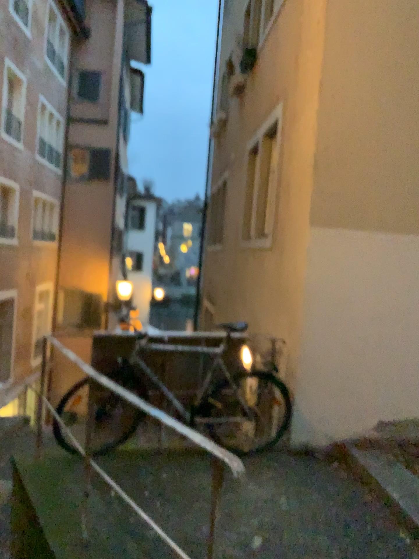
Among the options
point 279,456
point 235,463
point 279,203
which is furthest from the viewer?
point 279,203

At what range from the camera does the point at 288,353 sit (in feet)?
13.1

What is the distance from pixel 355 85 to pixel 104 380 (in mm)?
3007

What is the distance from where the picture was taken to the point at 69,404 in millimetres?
3266

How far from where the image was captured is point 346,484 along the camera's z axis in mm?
3299

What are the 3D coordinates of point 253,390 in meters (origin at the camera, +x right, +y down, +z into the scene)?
(0.35, 0.94, 3.75)

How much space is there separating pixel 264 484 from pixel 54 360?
5.53 feet

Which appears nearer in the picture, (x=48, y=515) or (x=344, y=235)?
(x=48, y=515)

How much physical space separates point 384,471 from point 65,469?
2231 millimetres

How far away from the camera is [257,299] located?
15.9ft

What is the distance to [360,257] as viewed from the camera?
12.6ft

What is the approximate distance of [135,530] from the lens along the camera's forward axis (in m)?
2.62

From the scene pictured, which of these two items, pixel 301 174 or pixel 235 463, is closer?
pixel 235 463

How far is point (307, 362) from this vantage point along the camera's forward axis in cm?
381

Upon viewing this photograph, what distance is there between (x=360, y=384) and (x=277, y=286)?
3.96 ft

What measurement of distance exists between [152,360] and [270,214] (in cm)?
204

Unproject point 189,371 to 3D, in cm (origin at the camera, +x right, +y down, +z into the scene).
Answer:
(-15, 79, 379)

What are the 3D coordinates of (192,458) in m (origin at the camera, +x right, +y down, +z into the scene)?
(-0.13, 1.42, 3.62)

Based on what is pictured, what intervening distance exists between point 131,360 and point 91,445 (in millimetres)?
679

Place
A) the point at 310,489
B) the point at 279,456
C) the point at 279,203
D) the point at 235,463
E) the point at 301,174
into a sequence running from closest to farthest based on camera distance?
the point at 235,463
the point at 310,489
the point at 279,456
the point at 301,174
the point at 279,203

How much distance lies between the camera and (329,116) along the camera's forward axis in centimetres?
377

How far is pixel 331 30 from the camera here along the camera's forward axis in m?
3.77

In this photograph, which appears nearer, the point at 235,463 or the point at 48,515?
the point at 235,463
